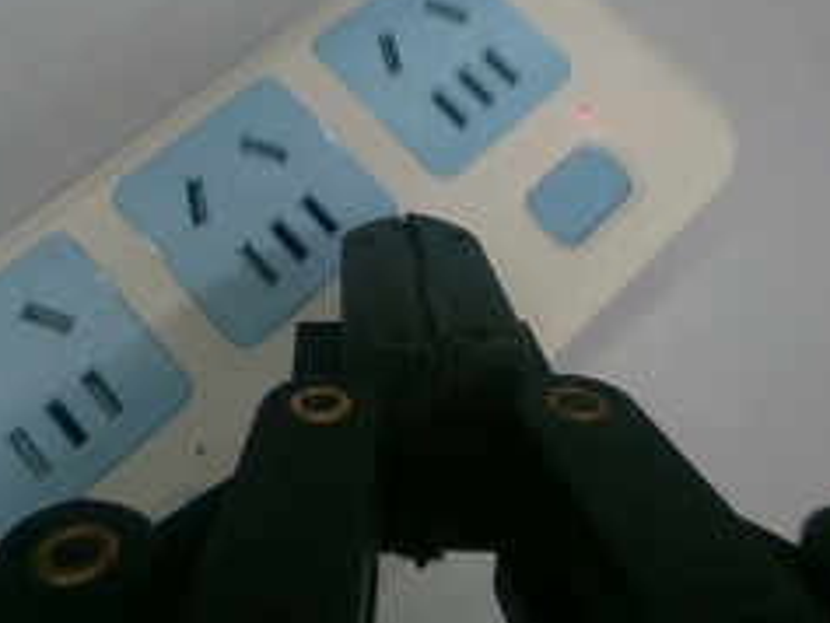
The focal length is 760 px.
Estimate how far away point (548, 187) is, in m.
0.12
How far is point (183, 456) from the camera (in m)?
0.11
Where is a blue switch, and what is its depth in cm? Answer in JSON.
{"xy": [579, 194], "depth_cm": 12.5}
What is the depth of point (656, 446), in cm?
6.5
